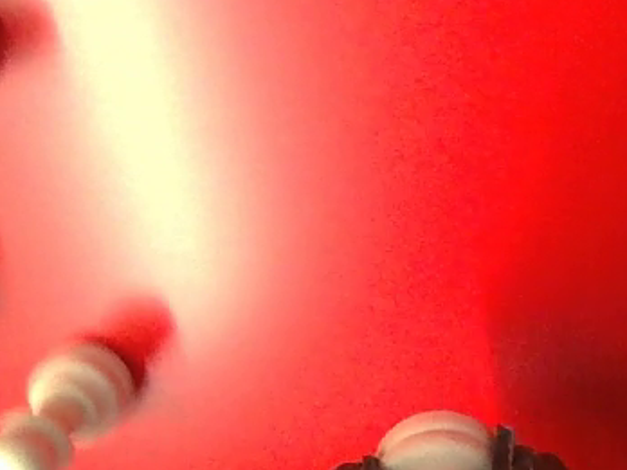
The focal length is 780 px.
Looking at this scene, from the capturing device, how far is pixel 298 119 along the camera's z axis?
11.6 cm

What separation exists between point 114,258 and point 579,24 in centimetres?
8.0

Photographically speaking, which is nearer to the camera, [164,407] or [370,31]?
[370,31]

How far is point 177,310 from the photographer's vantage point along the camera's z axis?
0.131 m

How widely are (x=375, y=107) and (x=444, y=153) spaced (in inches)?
0.48

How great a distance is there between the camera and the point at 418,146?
4.45 inches

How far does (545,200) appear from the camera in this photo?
11.2 cm

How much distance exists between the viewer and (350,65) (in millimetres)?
111

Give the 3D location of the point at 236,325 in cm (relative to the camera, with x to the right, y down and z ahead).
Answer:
(-1.2, 1.5, 13.0)

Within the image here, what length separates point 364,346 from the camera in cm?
12.6

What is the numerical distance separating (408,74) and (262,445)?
0.225ft

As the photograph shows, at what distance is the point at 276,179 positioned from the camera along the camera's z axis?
0.120 m

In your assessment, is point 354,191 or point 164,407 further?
point 164,407

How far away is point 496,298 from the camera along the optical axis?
0.118 meters

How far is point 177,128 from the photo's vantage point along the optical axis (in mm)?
120

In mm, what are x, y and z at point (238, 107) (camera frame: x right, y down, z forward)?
(-11, -19, 117)

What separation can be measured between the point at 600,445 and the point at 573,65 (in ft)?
0.206

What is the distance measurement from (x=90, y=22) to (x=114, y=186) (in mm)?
25

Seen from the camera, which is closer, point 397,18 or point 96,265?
point 397,18

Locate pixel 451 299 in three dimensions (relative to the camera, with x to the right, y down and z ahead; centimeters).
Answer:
(2.2, 1.0, 12.0)
